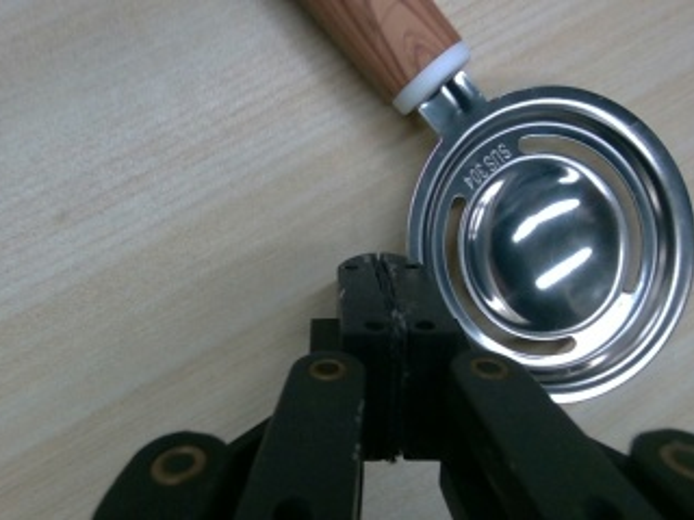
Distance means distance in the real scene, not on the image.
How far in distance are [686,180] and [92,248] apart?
18.1cm

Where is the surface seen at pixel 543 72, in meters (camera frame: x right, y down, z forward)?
(0.059, -0.056, 0.141)

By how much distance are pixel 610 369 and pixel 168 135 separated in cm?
13.3

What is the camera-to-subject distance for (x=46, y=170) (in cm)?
11.9

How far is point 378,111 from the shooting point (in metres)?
0.133

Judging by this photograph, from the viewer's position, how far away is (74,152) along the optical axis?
0.120m

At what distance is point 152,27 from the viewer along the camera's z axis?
0.122 metres

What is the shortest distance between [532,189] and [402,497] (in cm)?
9.7

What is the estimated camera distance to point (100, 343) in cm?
12.3

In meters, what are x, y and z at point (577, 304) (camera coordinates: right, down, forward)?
(0.063, 0.012, 0.129)

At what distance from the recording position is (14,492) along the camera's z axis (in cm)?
12.1

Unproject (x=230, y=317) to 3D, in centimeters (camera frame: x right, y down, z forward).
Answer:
(-3.2, 1.6, 12.9)

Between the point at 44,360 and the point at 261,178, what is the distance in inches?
2.92

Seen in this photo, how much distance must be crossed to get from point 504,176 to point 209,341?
0.092 meters

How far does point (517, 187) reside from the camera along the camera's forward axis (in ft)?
0.417

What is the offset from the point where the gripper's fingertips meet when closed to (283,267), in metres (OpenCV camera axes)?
(-0.026, -0.005, 0.017)

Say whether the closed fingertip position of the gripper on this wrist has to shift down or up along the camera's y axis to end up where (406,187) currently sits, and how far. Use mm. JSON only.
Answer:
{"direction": "up", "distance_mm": 28}

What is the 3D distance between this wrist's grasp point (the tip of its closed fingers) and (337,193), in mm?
34

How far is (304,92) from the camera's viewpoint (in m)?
0.130

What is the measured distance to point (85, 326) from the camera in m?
0.122

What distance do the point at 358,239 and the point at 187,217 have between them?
0.047 meters

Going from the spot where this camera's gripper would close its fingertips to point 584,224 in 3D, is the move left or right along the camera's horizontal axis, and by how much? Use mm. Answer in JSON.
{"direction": "right", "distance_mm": 56}
